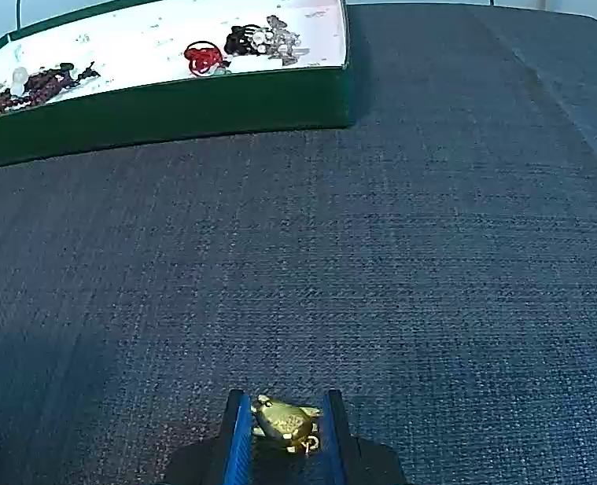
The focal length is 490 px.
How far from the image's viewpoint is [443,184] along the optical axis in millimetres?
206

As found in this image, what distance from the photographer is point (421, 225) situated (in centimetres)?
18.9

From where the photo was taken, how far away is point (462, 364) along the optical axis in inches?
5.64

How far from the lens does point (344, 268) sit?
0.579ft

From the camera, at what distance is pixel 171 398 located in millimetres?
143

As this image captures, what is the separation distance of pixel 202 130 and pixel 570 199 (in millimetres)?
185

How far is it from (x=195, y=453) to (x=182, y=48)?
1.092 feet

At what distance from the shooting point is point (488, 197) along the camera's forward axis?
7.77 inches

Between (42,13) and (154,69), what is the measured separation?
22.6 centimetres

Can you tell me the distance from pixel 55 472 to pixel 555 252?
0.197m

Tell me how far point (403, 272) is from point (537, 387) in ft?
0.209

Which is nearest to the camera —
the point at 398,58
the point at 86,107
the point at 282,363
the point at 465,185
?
the point at 282,363

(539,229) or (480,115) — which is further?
(480,115)

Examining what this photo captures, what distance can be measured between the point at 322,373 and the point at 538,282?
0.087m

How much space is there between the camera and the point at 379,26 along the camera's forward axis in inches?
13.85

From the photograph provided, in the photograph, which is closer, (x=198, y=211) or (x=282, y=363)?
(x=282, y=363)

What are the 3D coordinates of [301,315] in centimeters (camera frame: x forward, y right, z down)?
(16.3, 0.1, 2.5)

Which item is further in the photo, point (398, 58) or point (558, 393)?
point (398, 58)

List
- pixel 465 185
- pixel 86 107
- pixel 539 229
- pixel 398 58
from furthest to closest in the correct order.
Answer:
pixel 398 58, pixel 86 107, pixel 465 185, pixel 539 229

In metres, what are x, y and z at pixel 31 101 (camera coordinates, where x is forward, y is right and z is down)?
(0.313, -0.198, -0.110)

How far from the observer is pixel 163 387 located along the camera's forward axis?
0.481ft

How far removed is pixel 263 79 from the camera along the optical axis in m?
0.224

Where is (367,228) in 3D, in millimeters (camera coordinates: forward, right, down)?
(190, 27, -6)
